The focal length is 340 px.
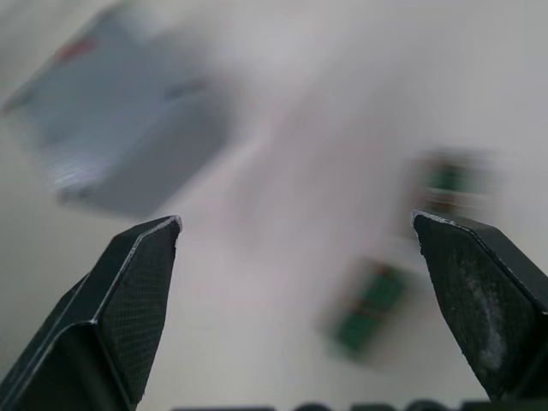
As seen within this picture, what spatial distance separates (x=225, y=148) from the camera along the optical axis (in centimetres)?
20.0

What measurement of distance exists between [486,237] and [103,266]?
81 mm

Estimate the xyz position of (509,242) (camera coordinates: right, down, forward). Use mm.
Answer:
(52, 9, 72)

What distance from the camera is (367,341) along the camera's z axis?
0.490 feet

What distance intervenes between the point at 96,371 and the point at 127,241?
26 mm

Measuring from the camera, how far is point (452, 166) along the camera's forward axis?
163mm

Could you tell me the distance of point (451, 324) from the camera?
3.25 inches

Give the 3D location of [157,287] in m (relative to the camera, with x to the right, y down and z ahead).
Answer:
(-0.028, 0.021, 0.082)

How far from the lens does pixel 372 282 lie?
0.512 ft

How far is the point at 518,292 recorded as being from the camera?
2.38 inches

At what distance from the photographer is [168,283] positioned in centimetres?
9.2

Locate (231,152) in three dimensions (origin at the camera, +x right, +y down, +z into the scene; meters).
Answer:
(-0.025, -0.030, 0.199)

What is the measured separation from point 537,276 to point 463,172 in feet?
0.361

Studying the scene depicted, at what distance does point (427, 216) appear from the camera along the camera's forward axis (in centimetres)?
9.7

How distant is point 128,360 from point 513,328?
0.074 meters

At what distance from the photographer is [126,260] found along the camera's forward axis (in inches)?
2.65
